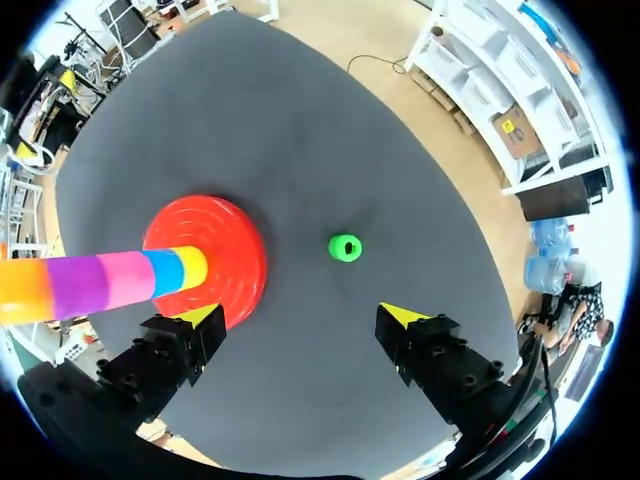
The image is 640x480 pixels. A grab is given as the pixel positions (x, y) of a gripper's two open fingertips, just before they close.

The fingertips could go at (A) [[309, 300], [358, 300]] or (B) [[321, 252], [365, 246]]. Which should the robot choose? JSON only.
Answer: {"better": "B", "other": "misses"}

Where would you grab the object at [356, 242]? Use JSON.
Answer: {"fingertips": [[341, 268], [345, 226]]}

